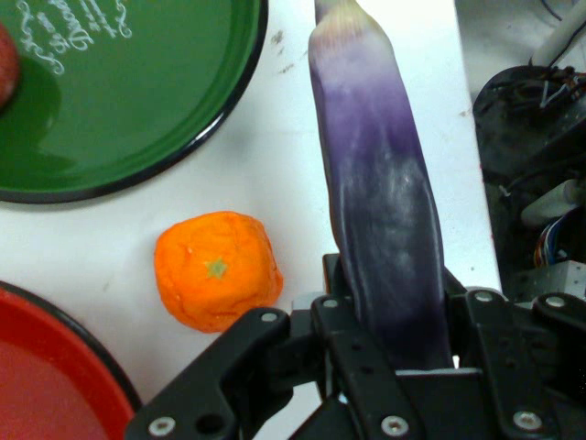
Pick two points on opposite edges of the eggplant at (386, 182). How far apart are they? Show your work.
True span ≈ 2.9 cm
Endpoints: (329, 191), (428, 177)
Span in pixels = √((428 - 329)² + (191 - 177)²) = 100 px
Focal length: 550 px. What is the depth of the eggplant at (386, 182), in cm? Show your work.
Depth = focal length · true span / span in pixels = 550 · 2.9 / 100 = 15.9 cm
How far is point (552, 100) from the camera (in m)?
0.703
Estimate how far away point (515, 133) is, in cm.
73.4
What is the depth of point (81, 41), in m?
0.324
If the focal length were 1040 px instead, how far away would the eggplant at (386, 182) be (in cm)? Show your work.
Depth = focal length · true span / span in pixels = 1040 · 2.9 / 100 = 30.2 cm
